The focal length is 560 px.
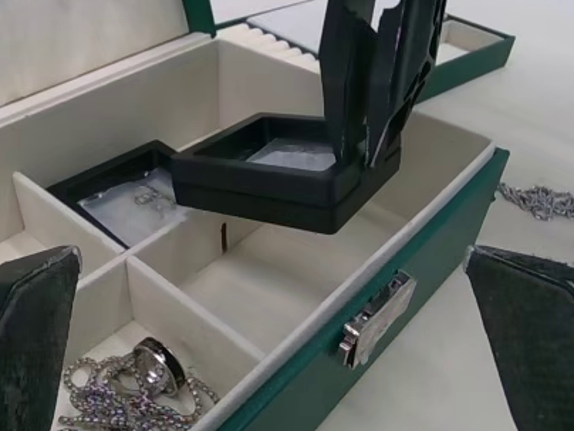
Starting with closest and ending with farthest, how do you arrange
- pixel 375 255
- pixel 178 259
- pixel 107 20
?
pixel 375 255
pixel 178 259
pixel 107 20

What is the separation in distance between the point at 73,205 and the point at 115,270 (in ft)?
0.212

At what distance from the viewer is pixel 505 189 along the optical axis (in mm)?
315

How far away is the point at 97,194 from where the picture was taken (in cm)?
25.9

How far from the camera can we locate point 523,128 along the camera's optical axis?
0.370m

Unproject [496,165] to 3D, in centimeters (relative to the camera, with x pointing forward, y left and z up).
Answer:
(22.9, -8.2, 1.9)

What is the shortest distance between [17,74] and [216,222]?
0.115 meters

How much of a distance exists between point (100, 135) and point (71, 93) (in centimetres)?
2.5

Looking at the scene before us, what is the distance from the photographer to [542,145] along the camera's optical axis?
355 mm

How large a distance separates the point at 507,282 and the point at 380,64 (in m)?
0.104

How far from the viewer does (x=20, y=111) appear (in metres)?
0.230

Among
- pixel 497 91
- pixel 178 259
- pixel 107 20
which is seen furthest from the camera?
pixel 497 91

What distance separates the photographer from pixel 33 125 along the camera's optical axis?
0.757ft

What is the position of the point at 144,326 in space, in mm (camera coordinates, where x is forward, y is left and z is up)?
(208, 55, -42)

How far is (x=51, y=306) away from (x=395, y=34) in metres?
0.133

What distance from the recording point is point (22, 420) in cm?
6.9

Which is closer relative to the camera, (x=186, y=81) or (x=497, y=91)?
(x=186, y=81)

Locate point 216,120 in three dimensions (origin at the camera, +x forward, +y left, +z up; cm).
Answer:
(32.3, 4.2, 5.5)

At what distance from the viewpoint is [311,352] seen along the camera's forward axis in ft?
0.495

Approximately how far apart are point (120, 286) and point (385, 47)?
122mm

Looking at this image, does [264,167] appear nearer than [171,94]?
Yes

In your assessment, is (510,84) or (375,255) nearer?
(375,255)

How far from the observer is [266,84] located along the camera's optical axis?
29.5 centimetres
